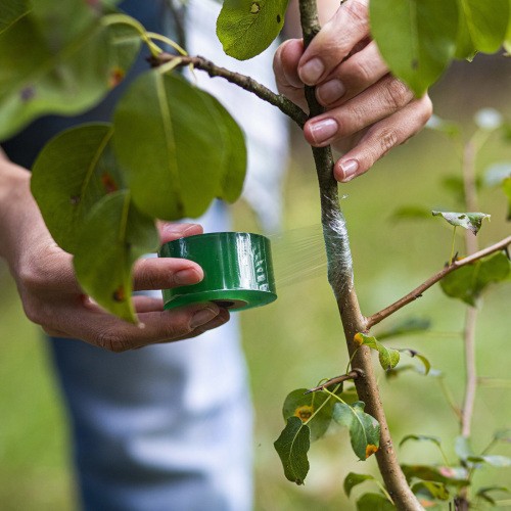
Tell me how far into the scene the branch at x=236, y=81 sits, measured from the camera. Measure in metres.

approximately 0.607 m

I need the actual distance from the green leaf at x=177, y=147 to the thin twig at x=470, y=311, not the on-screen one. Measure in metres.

approximately 0.397 m

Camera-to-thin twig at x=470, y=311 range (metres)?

approximately 0.873 m

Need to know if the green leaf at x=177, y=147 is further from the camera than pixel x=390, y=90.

no

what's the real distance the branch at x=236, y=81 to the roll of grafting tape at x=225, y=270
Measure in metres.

approximately 0.120 m

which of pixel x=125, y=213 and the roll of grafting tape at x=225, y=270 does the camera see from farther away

the roll of grafting tape at x=225, y=270

